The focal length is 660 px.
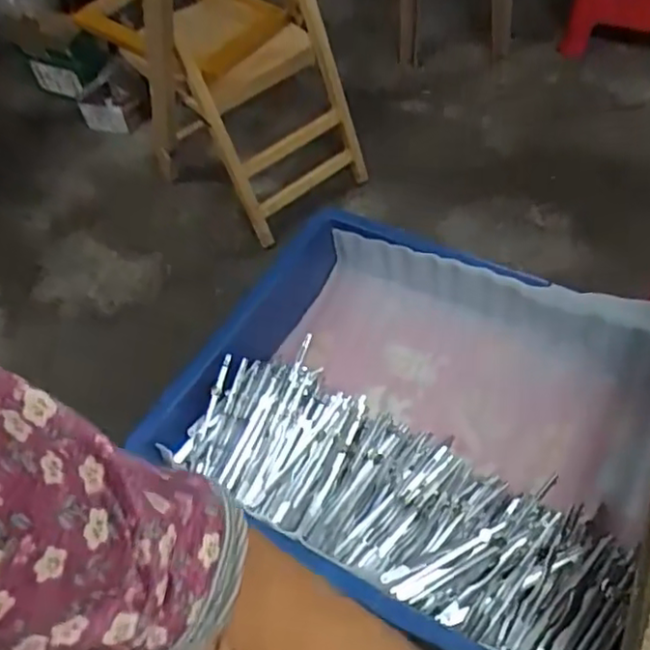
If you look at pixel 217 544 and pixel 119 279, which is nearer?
pixel 217 544

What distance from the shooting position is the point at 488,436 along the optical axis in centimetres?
52.5

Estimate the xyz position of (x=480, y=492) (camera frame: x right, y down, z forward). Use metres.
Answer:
(0.110, 0.118, 0.446)

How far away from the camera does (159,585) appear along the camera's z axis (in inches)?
9.06

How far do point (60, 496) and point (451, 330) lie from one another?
410 mm

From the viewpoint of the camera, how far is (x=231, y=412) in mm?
515

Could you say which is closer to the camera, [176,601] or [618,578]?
[176,601]

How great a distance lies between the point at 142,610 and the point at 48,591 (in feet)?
0.114

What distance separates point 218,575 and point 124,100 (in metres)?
2.146

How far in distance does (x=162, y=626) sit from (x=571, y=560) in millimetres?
287

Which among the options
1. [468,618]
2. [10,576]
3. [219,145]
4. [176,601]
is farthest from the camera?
[219,145]

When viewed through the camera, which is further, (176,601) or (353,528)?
(353,528)

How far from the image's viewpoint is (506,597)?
1.350ft

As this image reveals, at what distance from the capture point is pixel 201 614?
9.72 inches

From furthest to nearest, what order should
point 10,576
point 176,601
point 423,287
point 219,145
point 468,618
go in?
point 219,145 → point 423,287 → point 468,618 → point 176,601 → point 10,576

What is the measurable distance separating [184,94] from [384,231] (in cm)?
102.6

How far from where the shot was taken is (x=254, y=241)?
1.684 metres

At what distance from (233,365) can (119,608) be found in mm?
302

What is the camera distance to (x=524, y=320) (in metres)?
0.529

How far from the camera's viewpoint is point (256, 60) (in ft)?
4.688

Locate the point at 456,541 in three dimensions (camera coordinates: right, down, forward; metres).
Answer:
(0.091, 0.149, 0.434)

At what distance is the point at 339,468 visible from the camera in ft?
1.489

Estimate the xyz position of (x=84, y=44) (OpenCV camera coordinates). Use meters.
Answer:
(-0.755, -0.884, 2.235)
